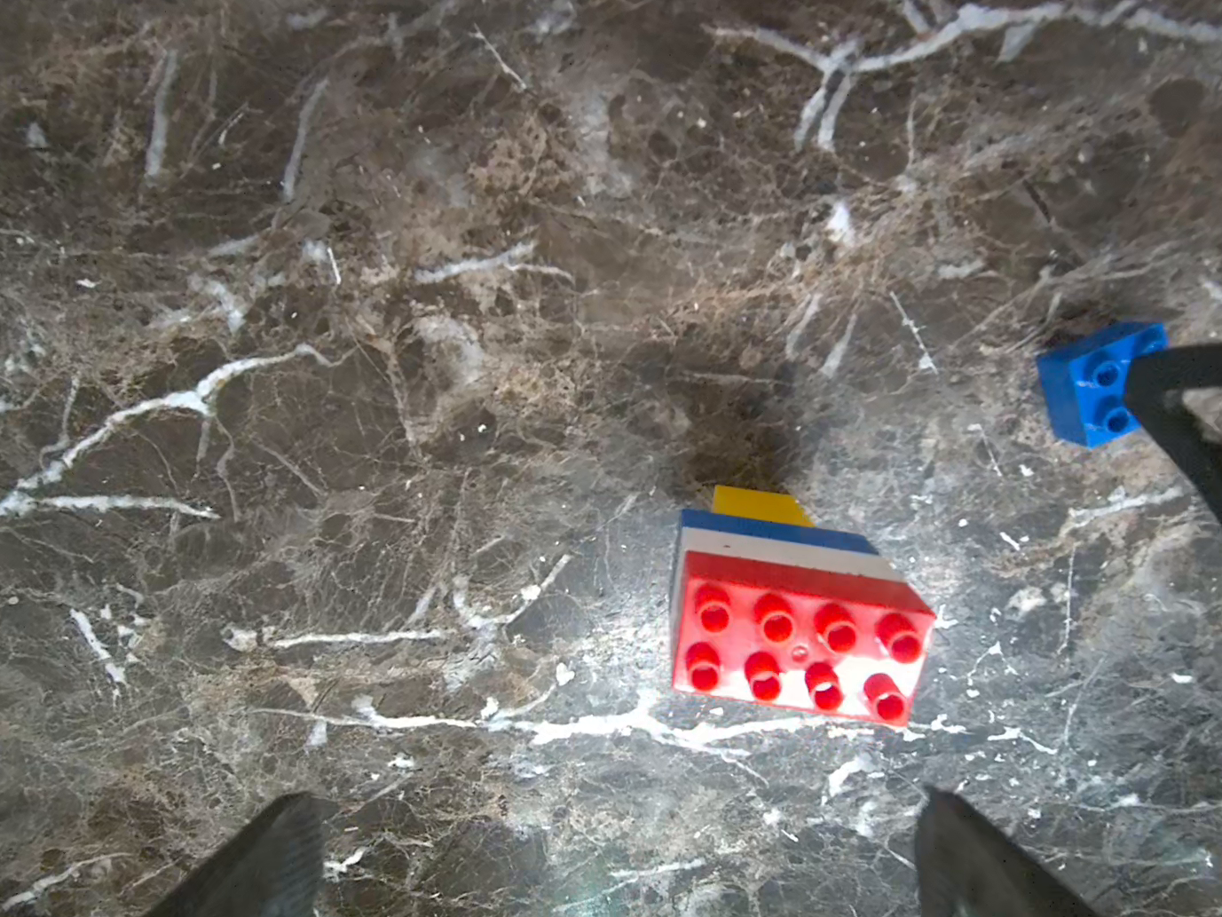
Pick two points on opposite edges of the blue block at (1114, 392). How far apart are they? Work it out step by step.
Physical size ≈ 3.4 cm
Endpoints: (1091, 335), (1130, 431)
Size in the image = √((1130 − 1091)² + (431 − 335)²) = 104 px
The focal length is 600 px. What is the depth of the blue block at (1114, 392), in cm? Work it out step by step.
Distance = focal length × physical size ÷ size in the image = 600 × 3.4 ÷ 104 = 19.6 cm
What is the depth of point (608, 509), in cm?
25.0
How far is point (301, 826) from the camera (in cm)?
8.9
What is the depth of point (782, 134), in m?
0.21
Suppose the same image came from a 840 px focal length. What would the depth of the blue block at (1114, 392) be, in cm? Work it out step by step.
Distance = focal length × physical size ÷ size in the image = 840 × 3.4 ÷ 104 = 27.5 cm
